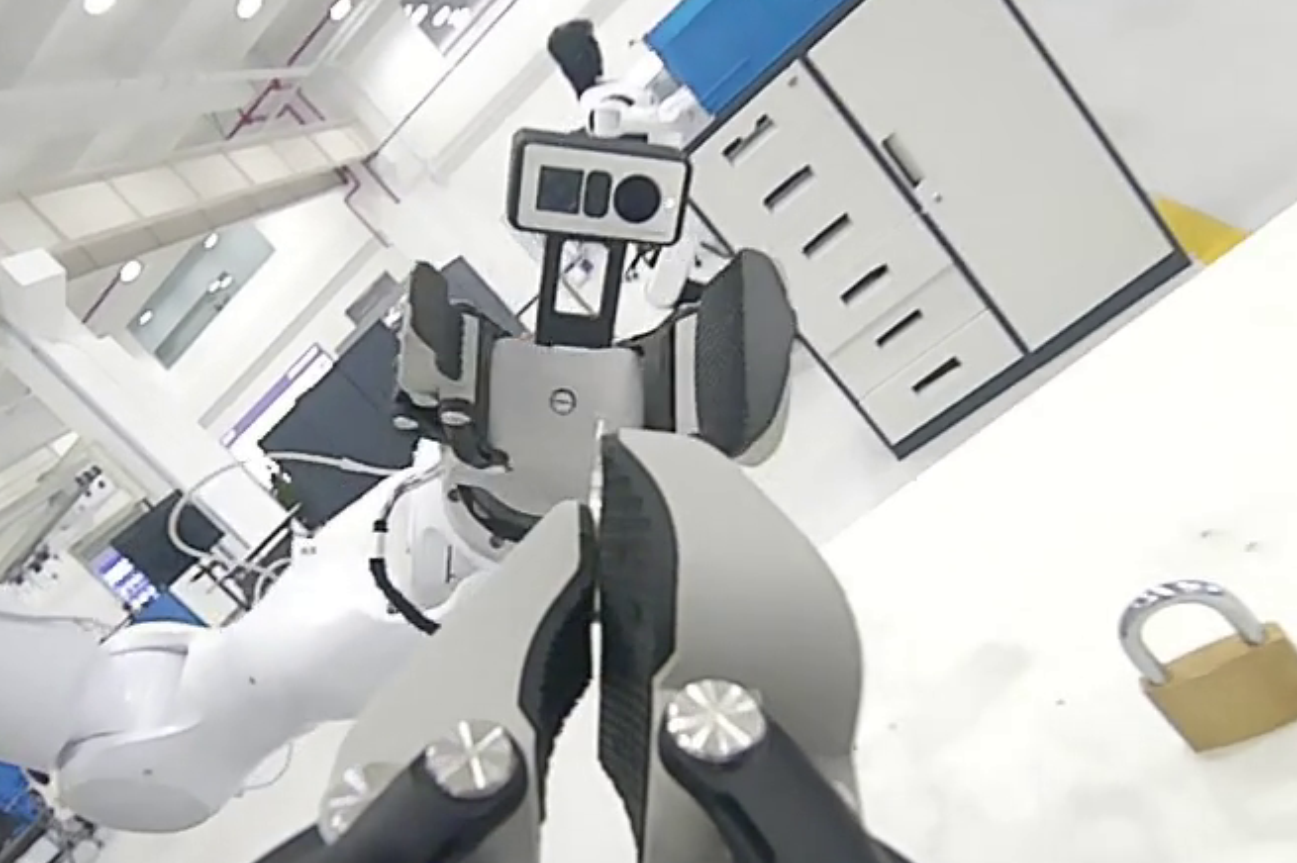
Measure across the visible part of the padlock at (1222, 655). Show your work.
Real size ≈ 4.3 cm
Opposite edges: (1145, 696), (1279, 626)
Size in the image = √((1279 − 1145)² + (696 − 626)²) = 151 px
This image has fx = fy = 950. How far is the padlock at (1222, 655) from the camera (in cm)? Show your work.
Depth = focal length × real size / size in the image = 950 × 4.3 / 151 = 27.1 cm
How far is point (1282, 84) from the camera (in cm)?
208.9
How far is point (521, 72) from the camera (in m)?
5.604
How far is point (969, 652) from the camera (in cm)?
43.0
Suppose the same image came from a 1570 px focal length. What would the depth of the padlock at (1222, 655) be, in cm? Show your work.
Depth = focal length × real size / size in the image = 1570 × 4.3 / 151 = 44.7 cm
